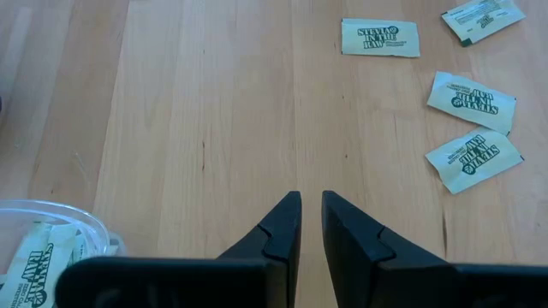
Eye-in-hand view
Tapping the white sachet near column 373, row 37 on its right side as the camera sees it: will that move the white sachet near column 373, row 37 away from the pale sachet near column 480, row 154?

Yes.

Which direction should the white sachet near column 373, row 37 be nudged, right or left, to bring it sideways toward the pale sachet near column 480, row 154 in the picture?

Right.

